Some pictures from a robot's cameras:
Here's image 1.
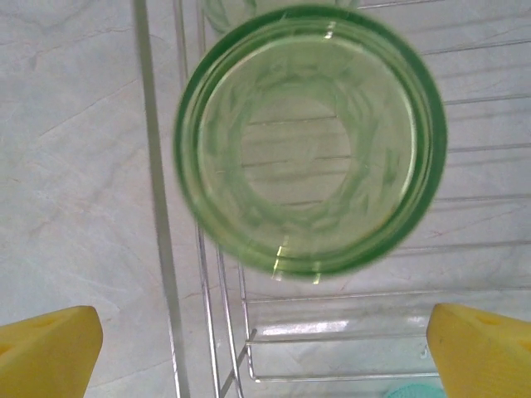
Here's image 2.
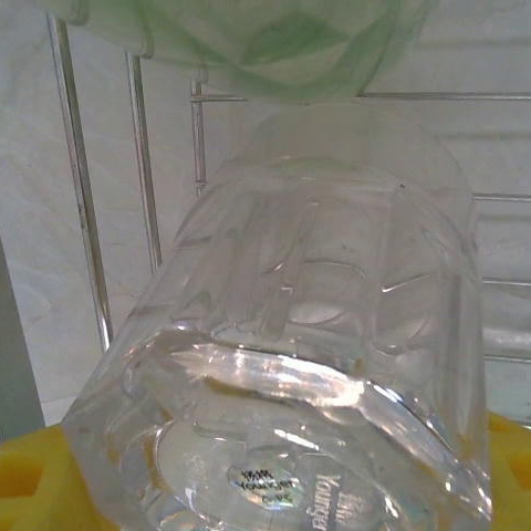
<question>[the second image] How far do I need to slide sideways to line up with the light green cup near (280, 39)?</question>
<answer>right 0.2 centimeters</answer>
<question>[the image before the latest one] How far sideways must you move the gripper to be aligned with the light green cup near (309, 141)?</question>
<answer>right 3.4 centimeters</answer>
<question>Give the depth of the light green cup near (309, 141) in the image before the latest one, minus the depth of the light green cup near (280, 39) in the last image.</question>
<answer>7.5 centimeters</answer>
